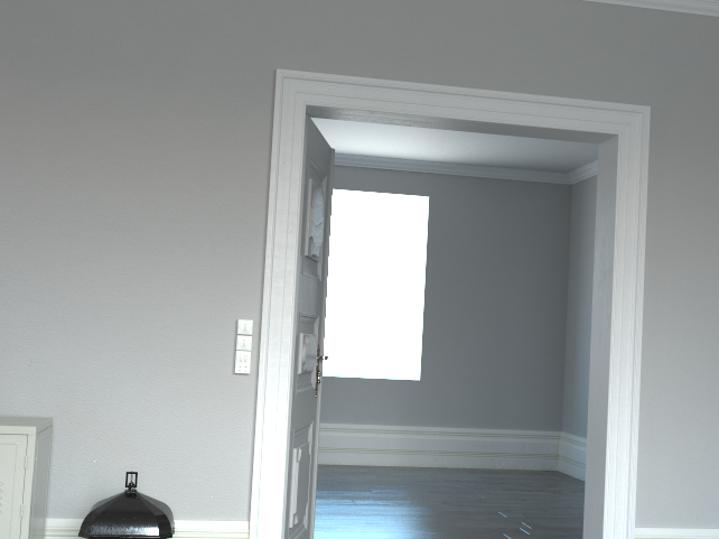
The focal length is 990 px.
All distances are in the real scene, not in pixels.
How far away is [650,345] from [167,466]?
2122mm

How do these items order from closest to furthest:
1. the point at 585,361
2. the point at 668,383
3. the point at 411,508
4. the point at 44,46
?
1. the point at 44,46
2. the point at 668,383
3. the point at 411,508
4. the point at 585,361

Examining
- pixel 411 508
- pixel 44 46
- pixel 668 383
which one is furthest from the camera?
pixel 411 508

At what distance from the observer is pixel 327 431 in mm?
8724

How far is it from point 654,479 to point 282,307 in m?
1.79

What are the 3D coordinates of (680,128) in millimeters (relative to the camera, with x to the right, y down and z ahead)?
(1439, -633, 4412)

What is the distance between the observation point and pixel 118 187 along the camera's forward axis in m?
4.02

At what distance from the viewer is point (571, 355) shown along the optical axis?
8964 mm

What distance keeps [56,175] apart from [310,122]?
1.10 meters

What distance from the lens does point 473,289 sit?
29.6ft

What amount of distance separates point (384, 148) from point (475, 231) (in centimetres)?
124

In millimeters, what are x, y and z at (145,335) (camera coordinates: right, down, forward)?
(-856, 265, 3999)

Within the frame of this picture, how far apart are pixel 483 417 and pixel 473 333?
0.77 m

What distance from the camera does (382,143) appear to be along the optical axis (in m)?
8.28

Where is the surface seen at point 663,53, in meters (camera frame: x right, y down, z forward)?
(1.36, -0.97, 4.42)

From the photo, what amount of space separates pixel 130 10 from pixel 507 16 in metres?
1.59

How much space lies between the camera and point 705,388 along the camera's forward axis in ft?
14.3

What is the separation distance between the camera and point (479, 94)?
4232 millimetres

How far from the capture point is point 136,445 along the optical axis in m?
3.97

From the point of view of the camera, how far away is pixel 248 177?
4.10m

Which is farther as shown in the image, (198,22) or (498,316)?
(498,316)

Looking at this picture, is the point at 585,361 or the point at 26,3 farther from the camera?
the point at 585,361

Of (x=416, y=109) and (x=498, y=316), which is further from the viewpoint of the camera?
(x=498, y=316)
